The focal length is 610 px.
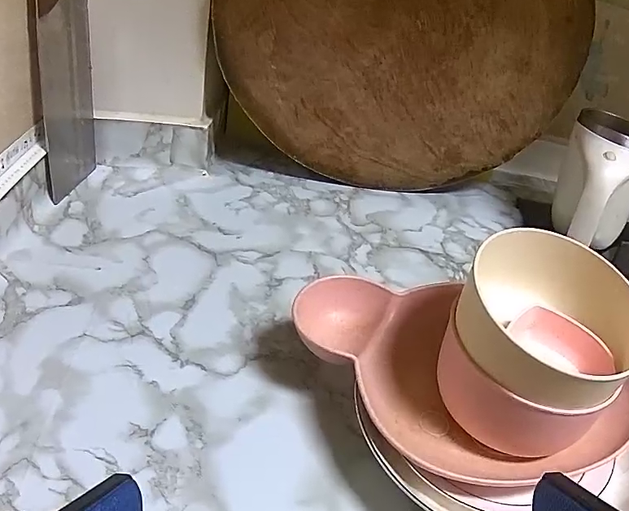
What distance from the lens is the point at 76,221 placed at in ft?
1.771

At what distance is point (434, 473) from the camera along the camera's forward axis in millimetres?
296

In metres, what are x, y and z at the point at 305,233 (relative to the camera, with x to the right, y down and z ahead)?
(-0.008, -0.020, 0.572)

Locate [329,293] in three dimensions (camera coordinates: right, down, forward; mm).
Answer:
(10, 25, 398)

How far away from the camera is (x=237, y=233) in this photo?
0.555 meters

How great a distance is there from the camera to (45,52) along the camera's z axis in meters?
0.495

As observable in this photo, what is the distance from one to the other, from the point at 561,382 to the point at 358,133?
40.7 centimetres

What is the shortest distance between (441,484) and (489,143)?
43.4 centimetres

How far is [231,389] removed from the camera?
0.389 m

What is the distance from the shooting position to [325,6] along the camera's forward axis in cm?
55.1

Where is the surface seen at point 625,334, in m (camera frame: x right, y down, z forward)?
(0.183, 0.043, 0.324)

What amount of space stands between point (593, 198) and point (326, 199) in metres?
0.270

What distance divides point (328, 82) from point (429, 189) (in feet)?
0.573

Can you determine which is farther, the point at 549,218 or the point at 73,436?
the point at 549,218

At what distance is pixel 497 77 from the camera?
1.960ft

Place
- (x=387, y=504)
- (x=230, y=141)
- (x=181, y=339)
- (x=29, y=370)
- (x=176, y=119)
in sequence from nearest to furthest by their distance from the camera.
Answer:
(x=387, y=504) < (x=29, y=370) < (x=181, y=339) < (x=176, y=119) < (x=230, y=141)

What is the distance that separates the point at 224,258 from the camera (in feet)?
1.698

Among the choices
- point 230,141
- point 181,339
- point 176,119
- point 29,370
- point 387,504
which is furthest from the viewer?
point 230,141

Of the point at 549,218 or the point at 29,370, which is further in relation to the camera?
the point at 549,218

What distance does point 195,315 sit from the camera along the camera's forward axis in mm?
449

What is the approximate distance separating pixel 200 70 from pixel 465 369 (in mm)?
426

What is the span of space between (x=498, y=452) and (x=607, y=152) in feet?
1.161

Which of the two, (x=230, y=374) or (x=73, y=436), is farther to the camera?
(x=230, y=374)
